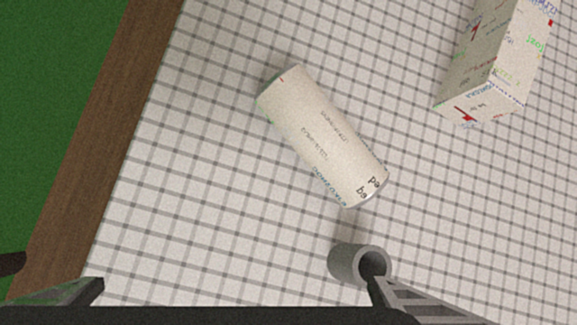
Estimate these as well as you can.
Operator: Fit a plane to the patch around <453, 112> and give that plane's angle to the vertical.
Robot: 0 degrees
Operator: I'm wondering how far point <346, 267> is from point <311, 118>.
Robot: 126 mm
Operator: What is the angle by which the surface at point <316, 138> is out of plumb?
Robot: 56 degrees
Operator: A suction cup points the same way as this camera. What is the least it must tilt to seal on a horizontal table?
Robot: 19 degrees
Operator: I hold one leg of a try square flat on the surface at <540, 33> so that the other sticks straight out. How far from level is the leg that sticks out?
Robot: 90 degrees
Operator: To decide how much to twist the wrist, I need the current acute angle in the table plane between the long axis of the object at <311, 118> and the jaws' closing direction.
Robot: 48 degrees
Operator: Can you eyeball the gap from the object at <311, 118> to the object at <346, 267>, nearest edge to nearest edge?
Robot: 30 mm
